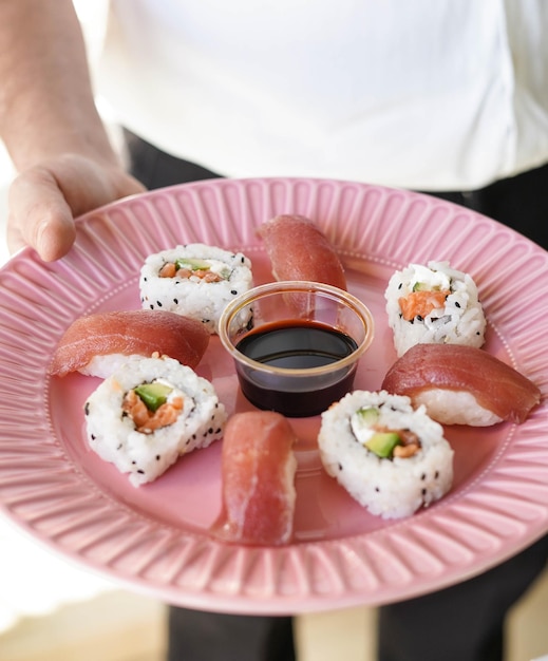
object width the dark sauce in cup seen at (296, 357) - 45 mm
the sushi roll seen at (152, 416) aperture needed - 41 mm
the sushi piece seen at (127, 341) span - 59 mm
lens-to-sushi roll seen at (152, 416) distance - 457 mm
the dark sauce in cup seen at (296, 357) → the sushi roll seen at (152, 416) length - 63 mm
